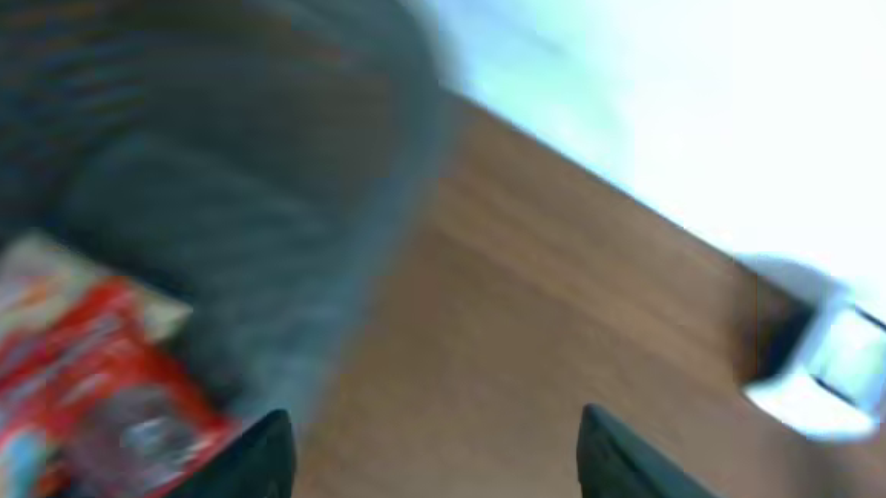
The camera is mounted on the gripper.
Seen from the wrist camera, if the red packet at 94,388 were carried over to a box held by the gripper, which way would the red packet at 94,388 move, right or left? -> right
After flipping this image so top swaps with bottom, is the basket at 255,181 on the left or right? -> left
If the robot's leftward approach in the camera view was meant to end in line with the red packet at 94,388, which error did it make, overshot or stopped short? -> stopped short
